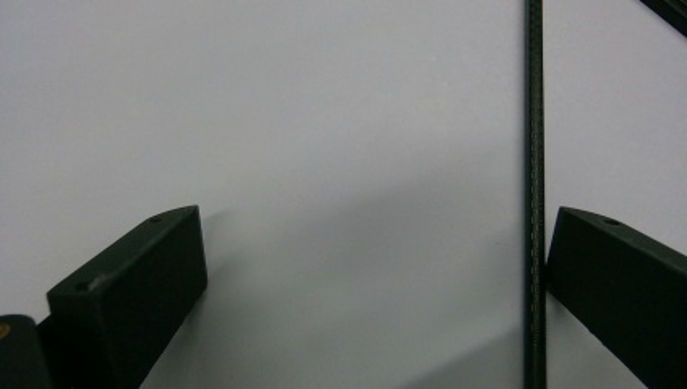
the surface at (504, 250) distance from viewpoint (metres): 0.112
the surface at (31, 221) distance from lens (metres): 0.121
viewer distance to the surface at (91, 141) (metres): 0.133
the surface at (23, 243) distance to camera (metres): 0.117
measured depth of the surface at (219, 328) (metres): 0.106
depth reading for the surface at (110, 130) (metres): 0.135
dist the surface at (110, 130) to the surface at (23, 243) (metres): 0.048
